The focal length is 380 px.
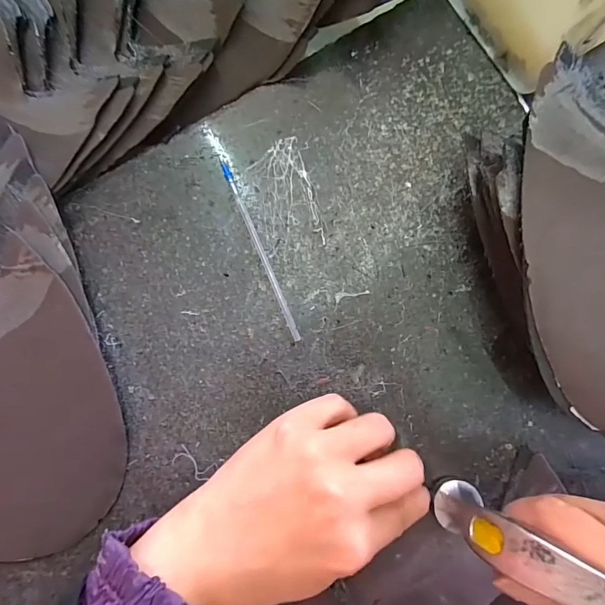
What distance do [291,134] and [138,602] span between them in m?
0.254

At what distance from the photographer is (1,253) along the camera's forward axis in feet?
0.726

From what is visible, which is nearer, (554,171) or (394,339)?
(554,171)

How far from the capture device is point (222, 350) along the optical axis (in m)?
0.235

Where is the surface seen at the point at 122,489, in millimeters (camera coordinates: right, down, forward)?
(-108, 112, 227)

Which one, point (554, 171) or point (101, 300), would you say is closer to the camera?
point (554, 171)

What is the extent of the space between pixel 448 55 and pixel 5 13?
0.899 feet

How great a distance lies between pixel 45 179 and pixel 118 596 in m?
0.222

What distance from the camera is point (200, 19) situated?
24.1cm

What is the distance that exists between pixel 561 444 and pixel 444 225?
0.494ft

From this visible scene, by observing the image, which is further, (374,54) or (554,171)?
(374,54)

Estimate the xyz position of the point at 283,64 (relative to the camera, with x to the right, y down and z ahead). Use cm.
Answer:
(-1.2, -15.2, 24.2)

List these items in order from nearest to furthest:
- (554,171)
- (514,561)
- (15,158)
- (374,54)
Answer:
(514,561), (554,171), (15,158), (374,54)

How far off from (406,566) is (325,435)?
0.106 meters

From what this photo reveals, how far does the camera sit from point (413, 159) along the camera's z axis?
0.242 metres

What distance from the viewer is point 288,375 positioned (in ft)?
0.764

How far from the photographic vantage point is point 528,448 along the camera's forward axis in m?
0.226

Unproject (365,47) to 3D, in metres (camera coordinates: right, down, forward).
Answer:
(0.042, -0.167, 0.249)

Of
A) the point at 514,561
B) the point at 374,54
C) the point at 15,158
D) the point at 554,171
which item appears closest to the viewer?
the point at 514,561

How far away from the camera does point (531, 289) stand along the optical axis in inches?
6.82

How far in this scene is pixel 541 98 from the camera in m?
0.164

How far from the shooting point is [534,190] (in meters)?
0.169

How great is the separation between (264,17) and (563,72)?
0.173 m
